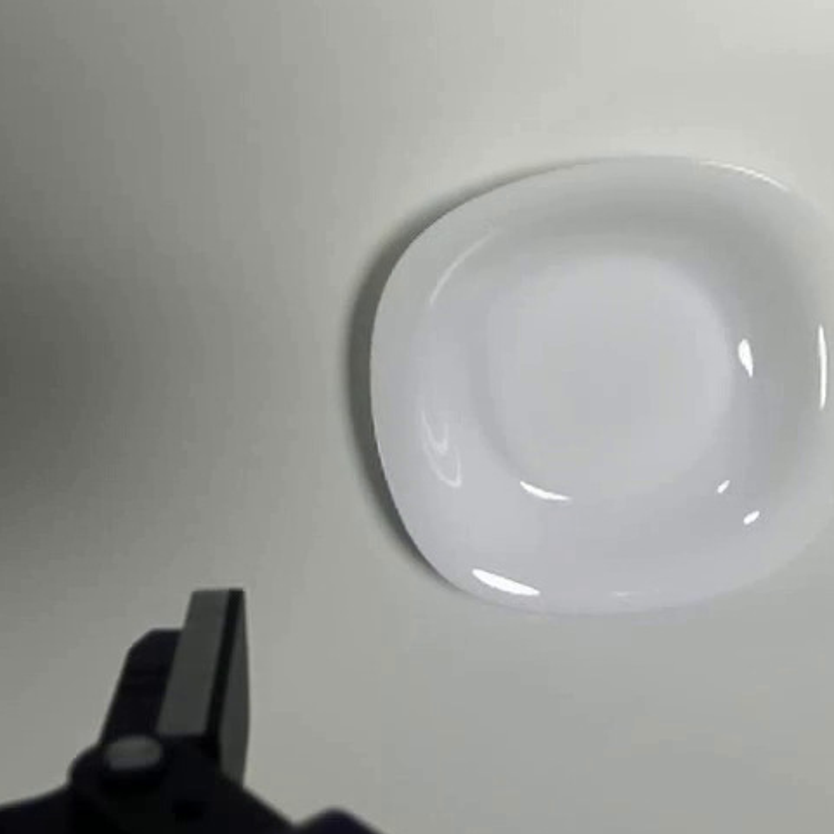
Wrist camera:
(1) Width across the white plate, please.
Solution: ~21.3 centimetres
(2) Can you tell how far the white plate is from the camera?
Solution: ~56.1 centimetres
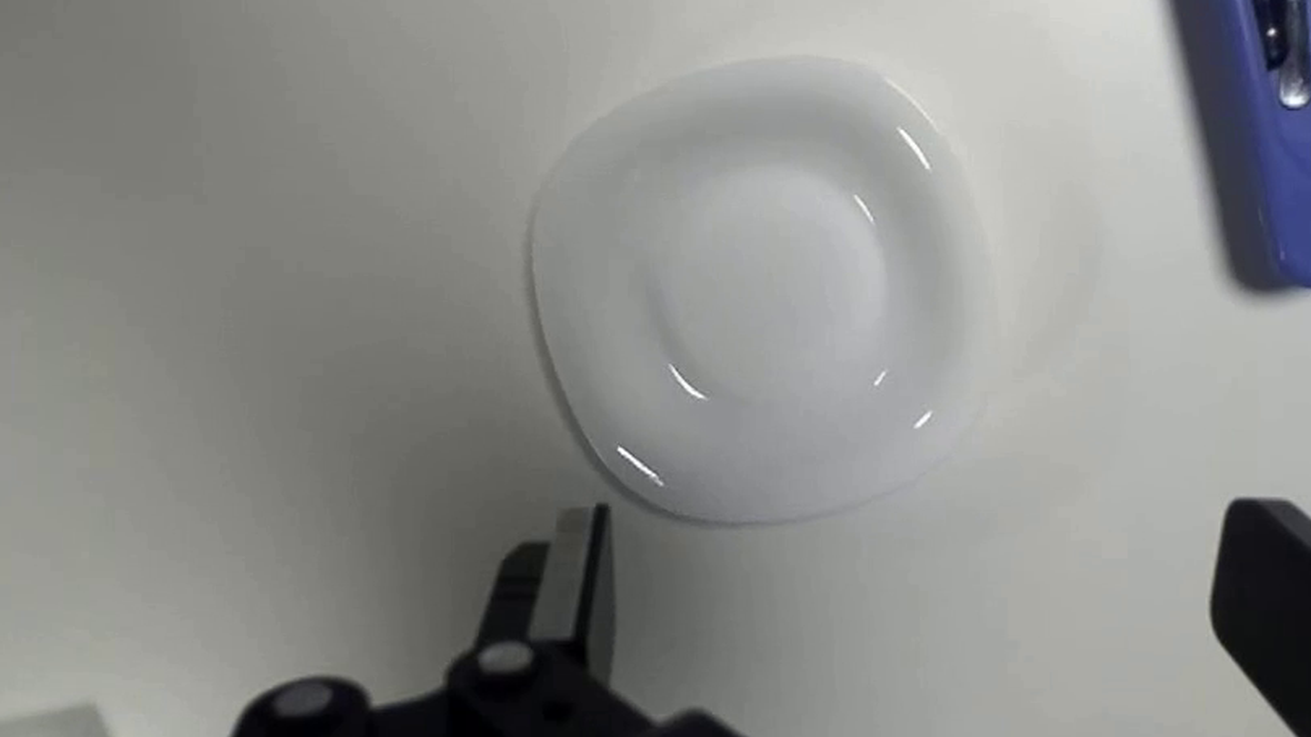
(3) Can you tell how far the white plate is from the camera?
Solution: ~55.3 centimetres
